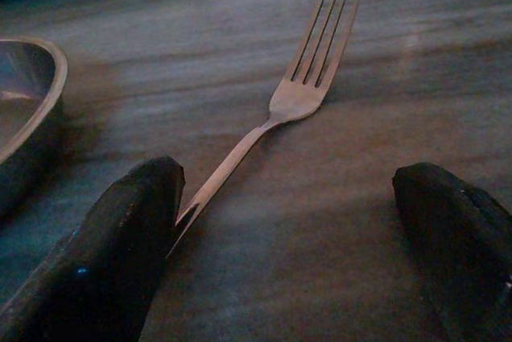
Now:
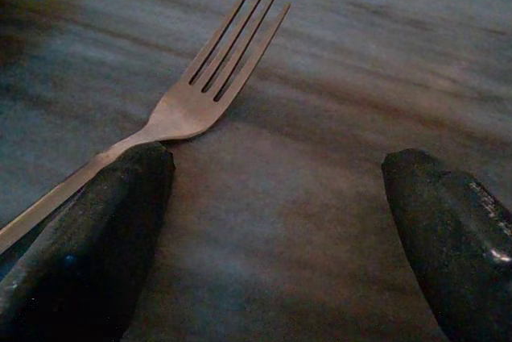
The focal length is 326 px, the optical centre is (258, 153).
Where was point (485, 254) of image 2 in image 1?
on the gripper
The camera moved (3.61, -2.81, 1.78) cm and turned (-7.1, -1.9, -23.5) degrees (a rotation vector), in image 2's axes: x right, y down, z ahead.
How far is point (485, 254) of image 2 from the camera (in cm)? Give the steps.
In image 1: it moves with the camera, so can't triangulate
Depth by eye ~ 5.9 cm
